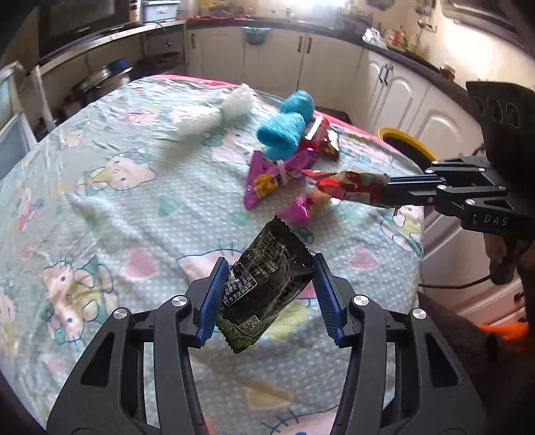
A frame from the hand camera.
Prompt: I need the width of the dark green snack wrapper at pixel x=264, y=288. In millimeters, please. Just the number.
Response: 37

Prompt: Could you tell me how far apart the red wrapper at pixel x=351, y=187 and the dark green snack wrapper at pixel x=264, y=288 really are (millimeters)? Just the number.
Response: 86

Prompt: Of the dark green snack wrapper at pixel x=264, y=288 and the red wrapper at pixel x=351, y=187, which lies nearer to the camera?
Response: dark green snack wrapper

